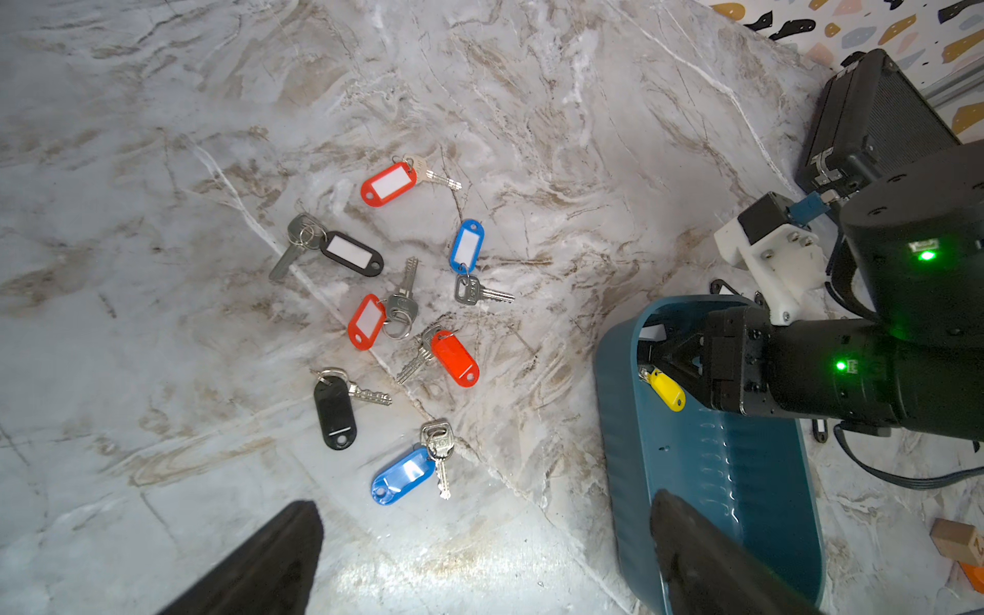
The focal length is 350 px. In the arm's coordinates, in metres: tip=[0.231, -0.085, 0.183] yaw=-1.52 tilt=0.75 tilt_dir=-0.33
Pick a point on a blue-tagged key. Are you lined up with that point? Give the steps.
Blue-tagged key: at (469, 238)
Spot straight below the gripper: (410, 442)
Gap right in the image ≈ 0.042 m
Gap up in the image ≈ 0.155 m
Image right, in the arm's axes = (cos(yaw), sin(yaw)) = (cos(-1.52), sin(-1.52)) = (0.051, -0.999)
Image up, in the arm's axes = (-sin(yaw), cos(yaw)) = (0.999, 0.051)
Move = gap right * image right + gap up * image up = 0.042 * (0.051, -0.999) + 0.155 * (0.999, 0.051) = (0.157, -0.034) m
Target = tip + move = (0.231, -0.085) + (0.157, -0.034) = (0.388, -0.119) m
Length of the move = sqrt(0.157^2 + (-0.034)^2) = 0.161 m
Lined up (within 0.02 m)? 0.161 >= 0.02, so no
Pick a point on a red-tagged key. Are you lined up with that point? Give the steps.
Red-tagged key: at (367, 321)
Spot straight below the gripper: (410, 442)
Gap right in the image ≈ -0.035 m
Gap up in the image ≈ 0.079 m
Image right, in the arm's axes = (cos(yaw), sin(yaw)) = (cos(-1.52), sin(-1.52)) = (0.051, -0.999)
Image up, in the arm's axes = (-sin(yaw), cos(yaw)) = (0.999, 0.051)
Move = gap right * image right + gap up * image up = -0.035 * (0.051, -0.999) + 0.079 * (0.999, 0.051) = (0.077, 0.039) m
Target = tip + move = (0.231, -0.085) + (0.077, 0.039) = (0.308, -0.046) m
Length of the move = sqrt(0.077^2 + 0.039^2) = 0.086 m
Lined up (within 0.02 m)? 0.086 >= 0.02, so no
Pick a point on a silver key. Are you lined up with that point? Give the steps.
Silver key: at (305, 231)
Spot straight below the gripper: (410, 442)
Gap right in the image ≈ -0.083 m
Gap up in the image ≈ 0.143 m
Image right, in the arm's axes = (cos(yaw), sin(yaw)) = (cos(-1.52), sin(-1.52)) = (0.051, -0.999)
Image up, in the arm's axes = (-sin(yaw), cos(yaw)) = (0.999, 0.051)
Move = gap right * image right + gap up * image up = -0.083 * (0.051, -0.999) + 0.143 * (0.999, 0.051) = (0.139, 0.090) m
Target = tip + move = (0.231, -0.085) + (0.139, 0.090) = (0.370, 0.005) m
Length of the move = sqrt(0.139^2 + 0.090^2) = 0.166 m
Lined up (within 0.02 m)? 0.166 >= 0.02, so no
